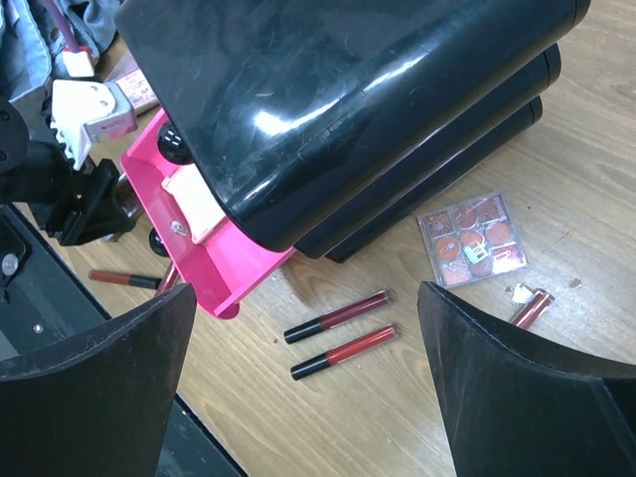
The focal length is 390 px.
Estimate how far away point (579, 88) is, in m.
0.308
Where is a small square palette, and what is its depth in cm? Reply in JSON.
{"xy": [473, 243], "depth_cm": 32.1}
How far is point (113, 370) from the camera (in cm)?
9.1
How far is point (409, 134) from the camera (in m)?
0.187
